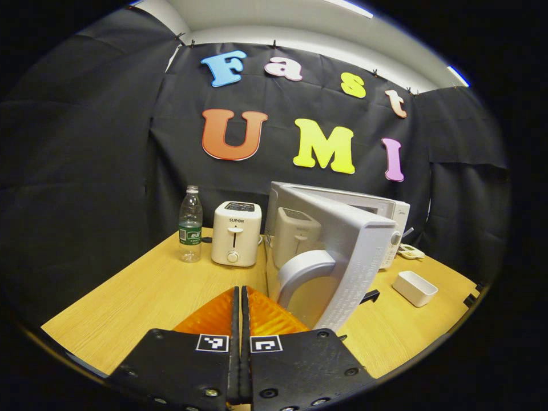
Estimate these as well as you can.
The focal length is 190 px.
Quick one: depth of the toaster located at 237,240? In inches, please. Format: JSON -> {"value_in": 17}
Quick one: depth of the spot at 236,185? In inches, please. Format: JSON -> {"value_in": 31}
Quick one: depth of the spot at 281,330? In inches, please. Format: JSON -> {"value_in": 3}
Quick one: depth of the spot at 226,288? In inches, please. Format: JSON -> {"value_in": 13}
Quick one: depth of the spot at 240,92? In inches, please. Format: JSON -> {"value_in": 30}
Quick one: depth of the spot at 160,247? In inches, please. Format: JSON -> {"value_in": 18}
